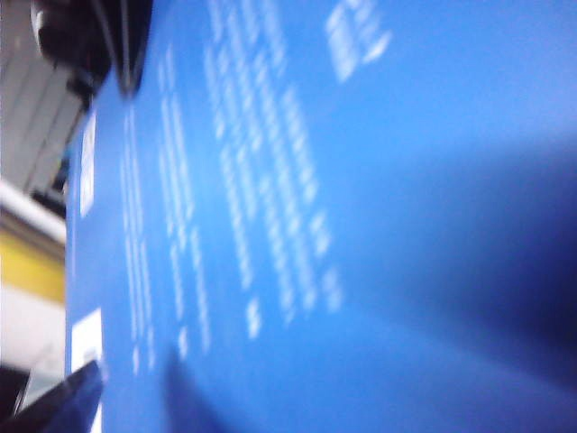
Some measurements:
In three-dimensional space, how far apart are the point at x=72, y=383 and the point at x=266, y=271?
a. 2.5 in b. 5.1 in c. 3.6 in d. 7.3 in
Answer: a
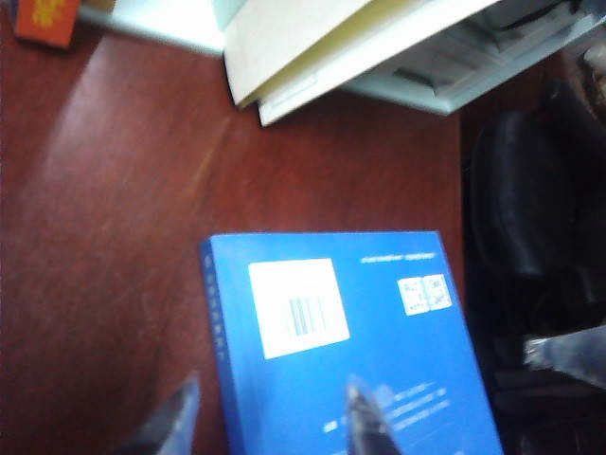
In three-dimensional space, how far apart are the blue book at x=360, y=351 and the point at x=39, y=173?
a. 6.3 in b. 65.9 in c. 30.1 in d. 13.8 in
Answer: a
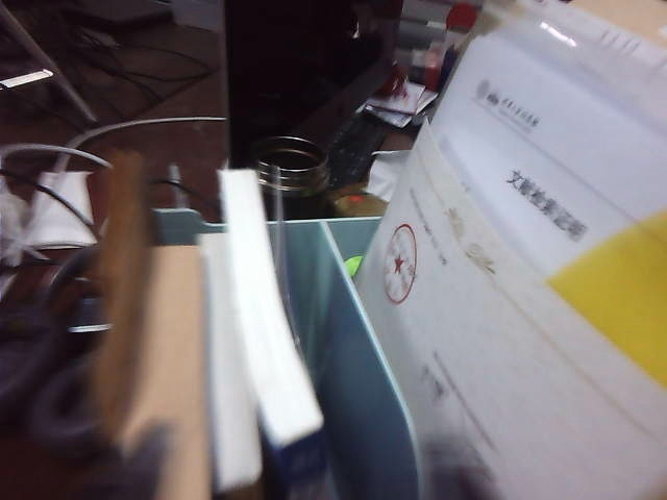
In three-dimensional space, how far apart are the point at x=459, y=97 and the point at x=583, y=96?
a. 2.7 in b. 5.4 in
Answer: a
